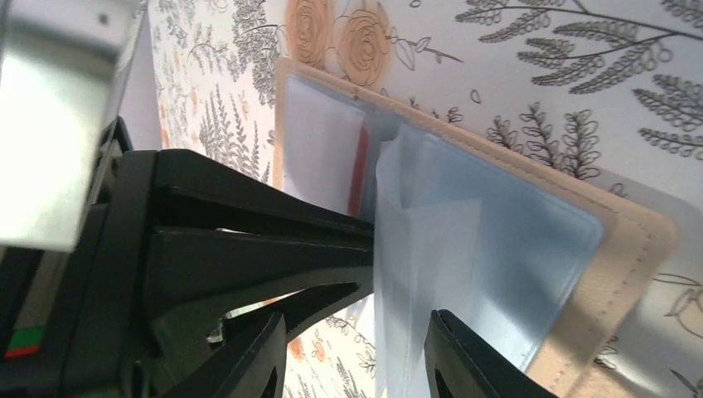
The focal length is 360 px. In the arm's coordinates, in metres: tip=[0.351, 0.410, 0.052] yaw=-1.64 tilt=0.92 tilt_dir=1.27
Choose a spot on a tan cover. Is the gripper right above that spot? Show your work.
Tan cover: at (637, 244)
Spot straight below the gripper: (400, 310)
Error right in the picture ≈ 0.046 m
Error up in the picture ≈ 0.028 m
Picture right, in the arm's axes = (cos(yaw), sin(yaw)) = (cos(-1.64), sin(-1.64)) = (-0.069, -0.998)
Picture up, in the arm's axes = (-sin(yaw), cos(yaw)) = (0.998, -0.069)
Move = error right · picture right + error up · picture up = 0.046 · (-0.069, -0.998) + 0.028 · (0.998, -0.069) = (0.025, -0.048) m
Target = tip + move = (0.351, 0.410) + (0.025, -0.048) = (0.376, 0.362) m
Length of the move = √(0.025² + (-0.048)²) = 0.054 m
Lined up (within 0.02 m)? 0.054 ≥ 0.02, so no
